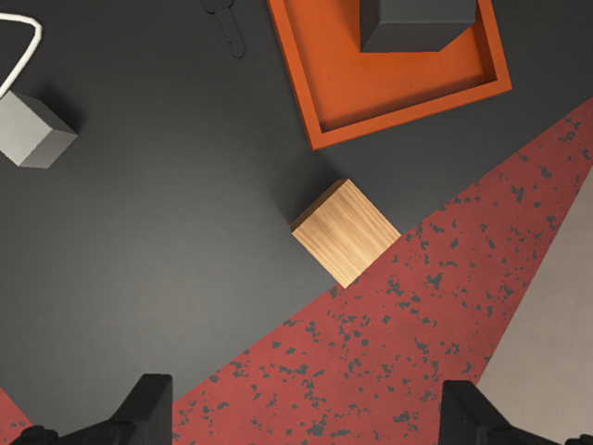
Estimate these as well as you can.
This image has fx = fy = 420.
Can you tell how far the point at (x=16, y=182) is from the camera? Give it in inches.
10.1 in

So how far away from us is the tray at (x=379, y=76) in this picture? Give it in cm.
25.9 cm

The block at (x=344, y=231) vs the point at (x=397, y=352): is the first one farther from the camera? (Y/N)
N

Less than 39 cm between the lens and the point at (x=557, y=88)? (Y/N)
Y

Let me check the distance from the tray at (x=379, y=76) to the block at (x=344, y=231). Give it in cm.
10.3 cm

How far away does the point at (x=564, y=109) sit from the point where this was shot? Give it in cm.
27.0 cm

